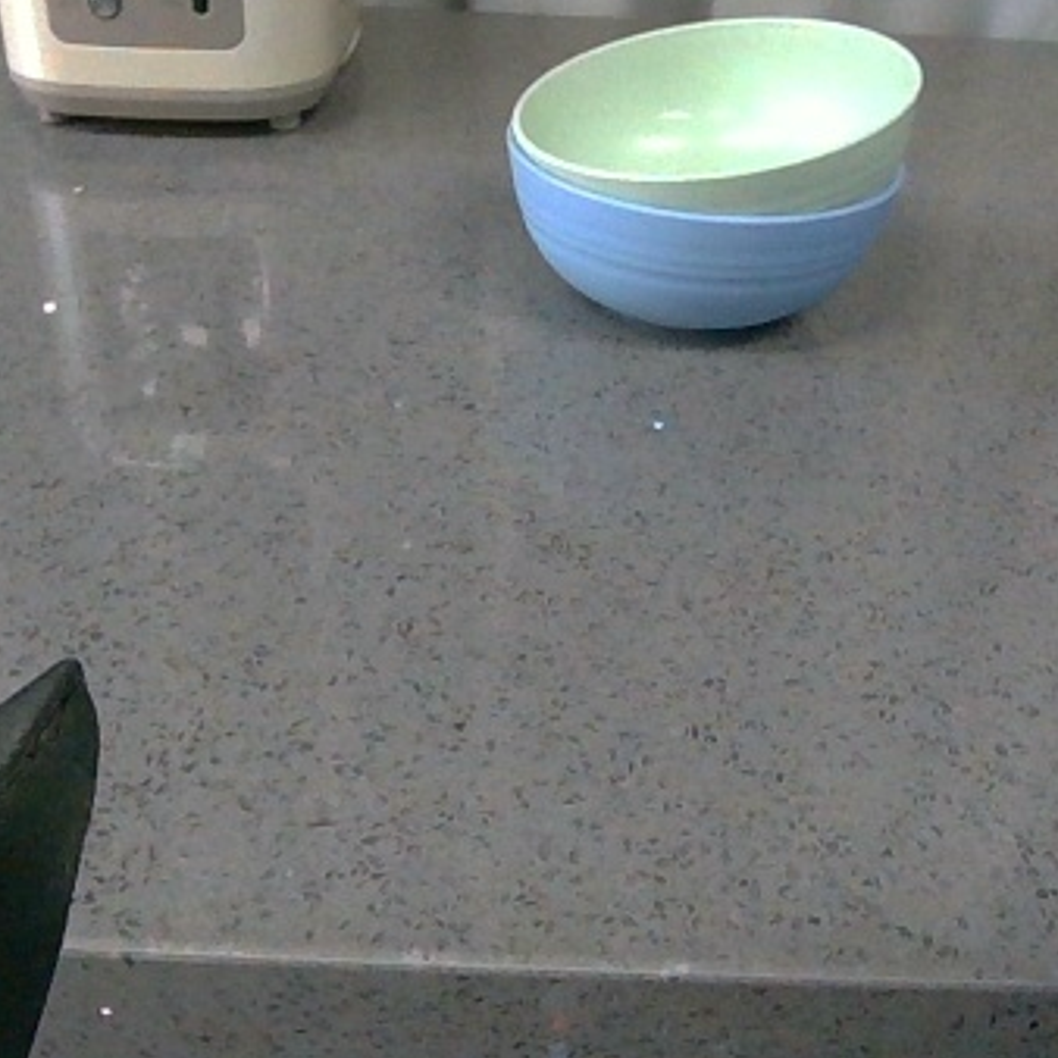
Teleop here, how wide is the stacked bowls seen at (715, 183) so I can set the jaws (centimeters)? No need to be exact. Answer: about 13 cm
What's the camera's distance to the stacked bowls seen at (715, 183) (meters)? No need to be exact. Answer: about 0.37 m
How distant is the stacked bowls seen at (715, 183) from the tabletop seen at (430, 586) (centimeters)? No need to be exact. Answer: about 15 cm
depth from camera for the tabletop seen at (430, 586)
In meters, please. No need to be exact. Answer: about 0.31 m
